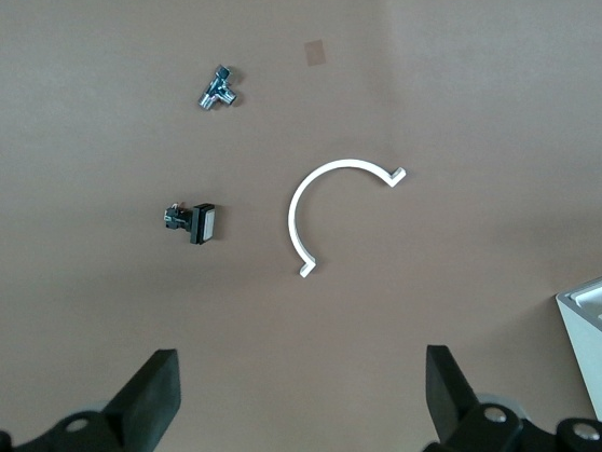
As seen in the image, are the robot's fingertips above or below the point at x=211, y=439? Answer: Above.
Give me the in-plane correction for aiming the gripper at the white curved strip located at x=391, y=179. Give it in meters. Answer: Right: 0.089 m and up: 0.052 m.
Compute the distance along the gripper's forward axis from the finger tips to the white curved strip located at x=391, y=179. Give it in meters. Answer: 0.401 m.
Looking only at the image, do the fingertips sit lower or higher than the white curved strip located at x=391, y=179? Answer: Lower.
